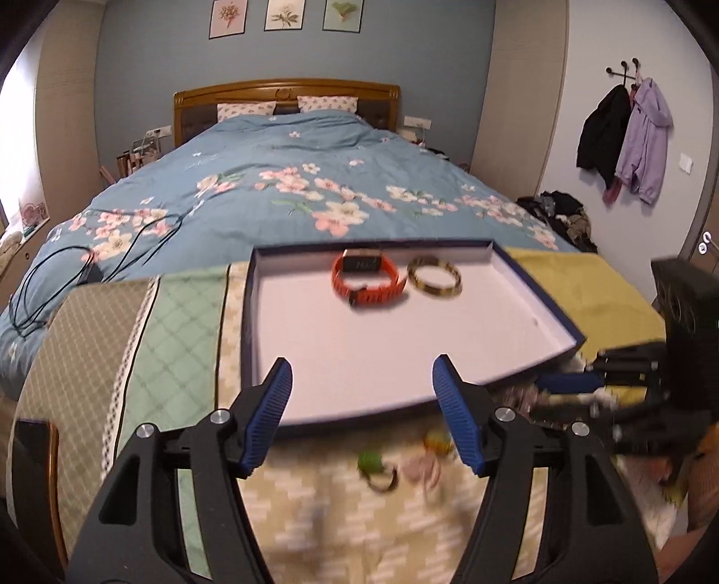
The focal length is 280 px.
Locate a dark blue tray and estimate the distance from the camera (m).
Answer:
(248, 321), 0.195 m

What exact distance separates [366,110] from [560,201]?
1.539 m

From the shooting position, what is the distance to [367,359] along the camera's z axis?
0.209m

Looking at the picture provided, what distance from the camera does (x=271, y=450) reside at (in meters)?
0.144

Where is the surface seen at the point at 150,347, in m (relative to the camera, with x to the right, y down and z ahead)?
(-0.183, 0.050, 0.184)

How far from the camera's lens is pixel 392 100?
1833 mm

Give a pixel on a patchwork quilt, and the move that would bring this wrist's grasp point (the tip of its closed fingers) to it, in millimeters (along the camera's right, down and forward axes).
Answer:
(148, 342), offset (-188, 11, 57)

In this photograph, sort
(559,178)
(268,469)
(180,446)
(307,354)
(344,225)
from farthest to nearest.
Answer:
(559,178), (344,225), (307,354), (268,469), (180,446)

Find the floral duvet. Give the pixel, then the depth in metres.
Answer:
(315,189), 0.644 metres

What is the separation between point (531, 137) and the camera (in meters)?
1.585

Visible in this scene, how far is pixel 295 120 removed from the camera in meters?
1.548

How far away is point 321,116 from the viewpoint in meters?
1.574

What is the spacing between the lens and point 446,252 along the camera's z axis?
0.325 m

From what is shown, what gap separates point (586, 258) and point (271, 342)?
577mm

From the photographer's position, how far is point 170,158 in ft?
3.339

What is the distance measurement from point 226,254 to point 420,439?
38.8 cm

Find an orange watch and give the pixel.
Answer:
(366,279)

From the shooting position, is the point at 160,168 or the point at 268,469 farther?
the point at 160,168

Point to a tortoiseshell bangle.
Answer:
(434,277)

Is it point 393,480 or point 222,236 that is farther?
point 222,236

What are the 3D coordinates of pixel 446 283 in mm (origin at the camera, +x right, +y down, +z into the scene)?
(94, -8, 298)

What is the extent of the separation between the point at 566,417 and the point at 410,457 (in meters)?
0.110
